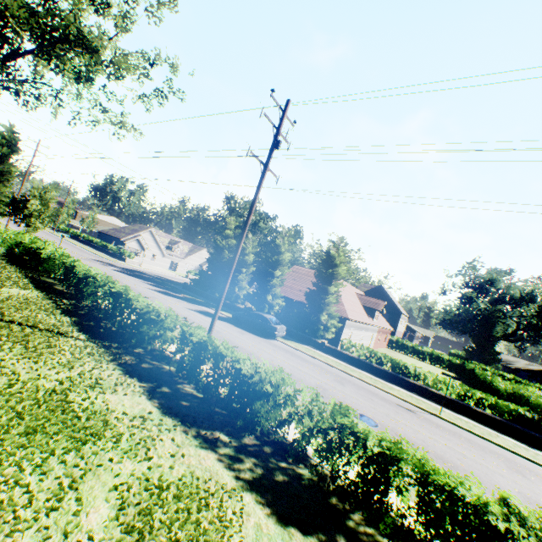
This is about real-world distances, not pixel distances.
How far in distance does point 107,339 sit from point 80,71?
16003 mm

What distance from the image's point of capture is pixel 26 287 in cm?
1407

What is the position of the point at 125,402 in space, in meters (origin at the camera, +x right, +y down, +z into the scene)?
(-3.86, 3.50, 7.20)

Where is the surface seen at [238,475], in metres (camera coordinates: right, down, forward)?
(-0.71, 4.48, 5.93)

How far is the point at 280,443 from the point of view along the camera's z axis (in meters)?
7.59

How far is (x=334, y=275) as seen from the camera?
25938 millimetres

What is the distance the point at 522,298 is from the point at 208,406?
7947cm

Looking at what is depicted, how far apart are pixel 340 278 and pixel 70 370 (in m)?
21.7

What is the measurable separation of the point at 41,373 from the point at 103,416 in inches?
99.8

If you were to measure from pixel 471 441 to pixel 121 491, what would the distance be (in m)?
15.8

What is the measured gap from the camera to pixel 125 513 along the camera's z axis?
428cm

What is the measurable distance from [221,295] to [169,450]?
20.1 ft

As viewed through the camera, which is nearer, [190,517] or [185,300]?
[190,517]

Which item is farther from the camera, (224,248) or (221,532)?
(224,248)

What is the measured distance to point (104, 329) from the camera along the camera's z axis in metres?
11.8

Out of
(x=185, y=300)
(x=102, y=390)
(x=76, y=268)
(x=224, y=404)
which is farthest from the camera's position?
(x=185, y=300)

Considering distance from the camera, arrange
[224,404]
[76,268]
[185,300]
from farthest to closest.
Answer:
[185,300] → [76,268] → [224,404]

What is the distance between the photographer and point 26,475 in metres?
4.36

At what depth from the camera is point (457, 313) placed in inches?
2879

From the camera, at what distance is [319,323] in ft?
89.2

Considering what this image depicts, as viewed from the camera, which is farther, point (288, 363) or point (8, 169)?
point (8, 169)

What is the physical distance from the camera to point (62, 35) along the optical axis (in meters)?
17.1

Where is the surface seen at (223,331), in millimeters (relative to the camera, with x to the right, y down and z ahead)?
(-3360, 4252, 19031)
